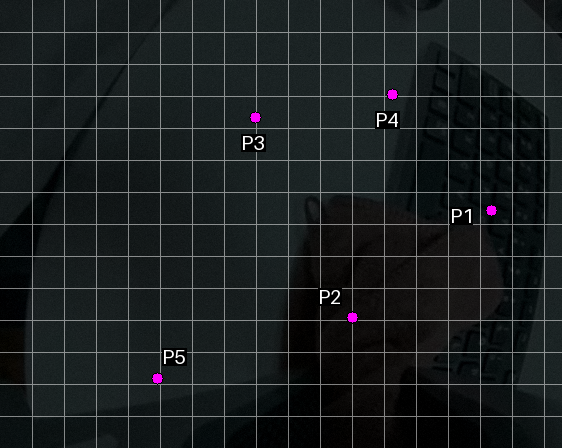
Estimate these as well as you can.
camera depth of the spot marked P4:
14.2 centimeters
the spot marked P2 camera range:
9.8 centimeters
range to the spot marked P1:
11.5 centimeters
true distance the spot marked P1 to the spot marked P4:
9.7 centimeters
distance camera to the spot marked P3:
13.6 centimeters
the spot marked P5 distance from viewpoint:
11.7 centimeters
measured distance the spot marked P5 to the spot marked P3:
14.4 centimeters
